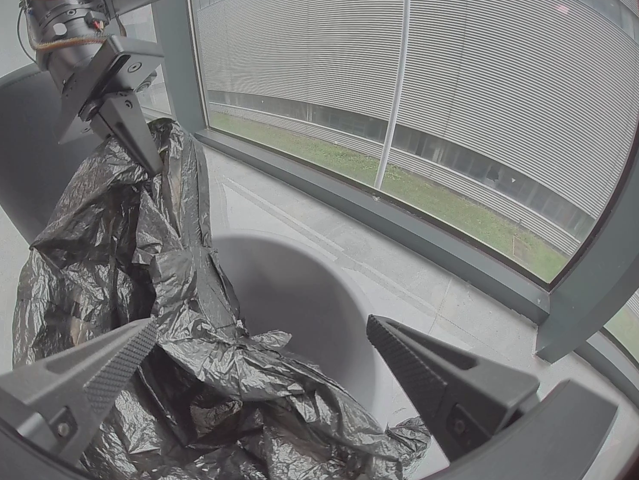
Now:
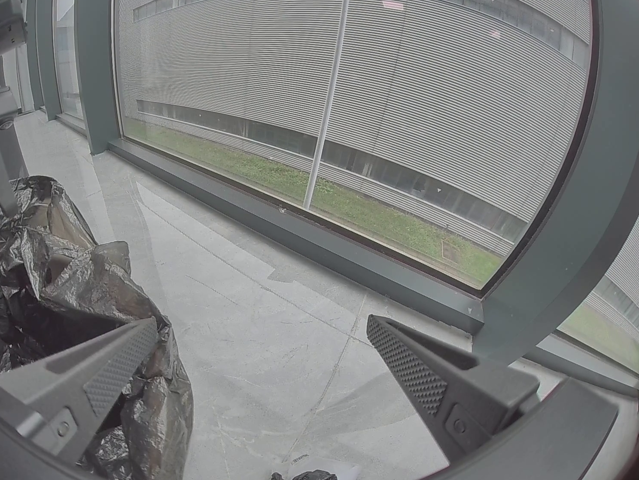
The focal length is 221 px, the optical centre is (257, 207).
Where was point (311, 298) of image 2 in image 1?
[405, 279]
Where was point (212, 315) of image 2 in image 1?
hidden
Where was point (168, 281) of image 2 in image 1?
hidden
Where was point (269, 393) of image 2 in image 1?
hidden
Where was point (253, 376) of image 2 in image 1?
hidden
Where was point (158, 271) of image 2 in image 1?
hidden
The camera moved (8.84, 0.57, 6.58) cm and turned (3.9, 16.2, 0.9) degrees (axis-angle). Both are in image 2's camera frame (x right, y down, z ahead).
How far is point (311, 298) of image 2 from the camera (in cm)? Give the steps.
In image 1: (405, 279)
Lens distortion: too large to triangulate
Estimated depth ≈ 38.2 cm
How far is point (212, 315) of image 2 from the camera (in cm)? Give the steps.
In image 1: hidden, so can't triangulate
Estimated depth ≈ 34.4 cm
